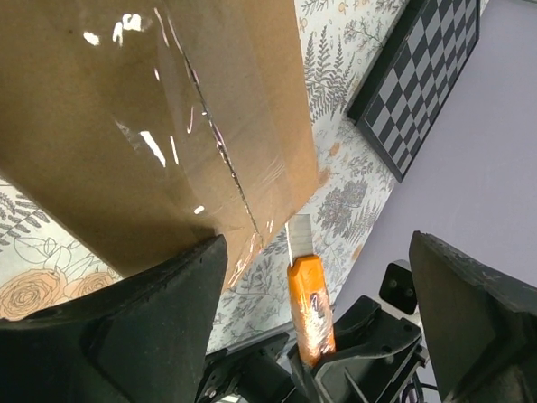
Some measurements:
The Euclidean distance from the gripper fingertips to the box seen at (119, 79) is 8.8 centimetres.
